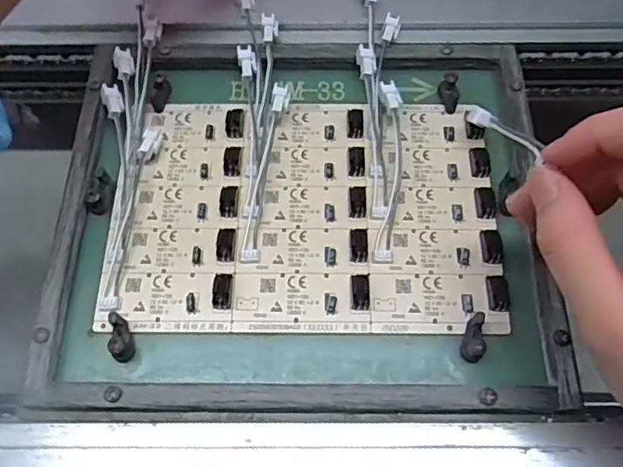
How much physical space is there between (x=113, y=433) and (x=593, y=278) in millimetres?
198

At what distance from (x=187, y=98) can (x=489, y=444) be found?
23.6 cm

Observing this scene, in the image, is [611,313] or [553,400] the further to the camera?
[553,400]

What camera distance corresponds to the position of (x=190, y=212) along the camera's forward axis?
0.949ft

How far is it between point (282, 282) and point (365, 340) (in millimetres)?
48

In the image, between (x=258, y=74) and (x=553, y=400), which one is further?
(x=258, y=74)

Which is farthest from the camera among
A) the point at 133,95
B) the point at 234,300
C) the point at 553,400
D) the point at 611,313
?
the point at 133,95

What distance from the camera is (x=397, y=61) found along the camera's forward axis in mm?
320

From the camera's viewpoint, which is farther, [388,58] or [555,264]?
[388,58]

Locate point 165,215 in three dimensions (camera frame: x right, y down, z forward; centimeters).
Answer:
(-7.5, -0.9, 28.8)

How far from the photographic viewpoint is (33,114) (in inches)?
17.27

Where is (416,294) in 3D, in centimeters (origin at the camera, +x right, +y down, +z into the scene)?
(5.1, 3.0, 27.0)

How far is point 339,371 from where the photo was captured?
10.00 inches

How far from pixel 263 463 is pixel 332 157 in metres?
0.15

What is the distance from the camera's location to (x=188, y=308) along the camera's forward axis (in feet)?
0.88

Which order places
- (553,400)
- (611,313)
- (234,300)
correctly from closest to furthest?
(611,313), (553,400), (234,300)

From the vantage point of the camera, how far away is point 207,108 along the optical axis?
0.32 meters

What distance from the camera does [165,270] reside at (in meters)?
0.28

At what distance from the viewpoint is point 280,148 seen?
0.997 feet

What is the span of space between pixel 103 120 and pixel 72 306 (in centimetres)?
10.4

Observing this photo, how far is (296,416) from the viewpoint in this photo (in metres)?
0.25

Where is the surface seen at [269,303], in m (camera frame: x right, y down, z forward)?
(-0.020, 0.033, 0.268)

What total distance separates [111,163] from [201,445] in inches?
6.10
